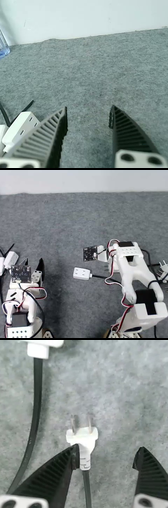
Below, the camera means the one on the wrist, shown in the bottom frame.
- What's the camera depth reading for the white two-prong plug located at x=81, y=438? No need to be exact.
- 0.13 m
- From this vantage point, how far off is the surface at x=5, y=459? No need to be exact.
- 0.13 m
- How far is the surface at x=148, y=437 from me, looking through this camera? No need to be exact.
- 0.14 m
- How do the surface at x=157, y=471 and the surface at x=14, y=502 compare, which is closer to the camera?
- the surface at x=14, y=502
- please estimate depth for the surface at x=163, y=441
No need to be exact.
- 0.14 m
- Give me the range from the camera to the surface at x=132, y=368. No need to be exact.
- 0.11 m
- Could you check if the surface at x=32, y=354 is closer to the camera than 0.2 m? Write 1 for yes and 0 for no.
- 1
